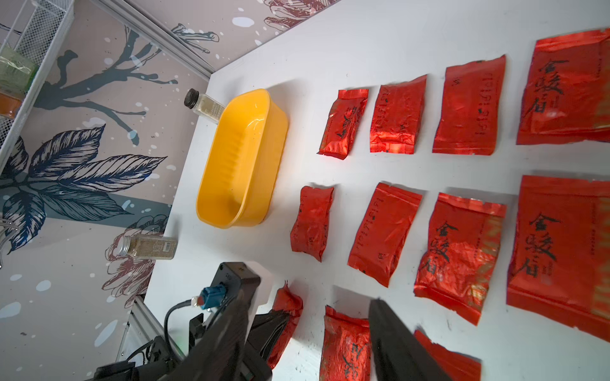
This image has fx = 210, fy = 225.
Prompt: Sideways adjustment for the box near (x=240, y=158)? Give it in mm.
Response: 152 mm left.

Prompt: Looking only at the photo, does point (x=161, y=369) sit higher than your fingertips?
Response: No.

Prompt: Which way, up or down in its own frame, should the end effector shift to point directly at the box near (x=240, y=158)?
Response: Down.

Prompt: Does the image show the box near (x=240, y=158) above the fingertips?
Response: Yes.

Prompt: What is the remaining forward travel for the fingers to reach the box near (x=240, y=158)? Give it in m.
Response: Approx. 0.404 m.

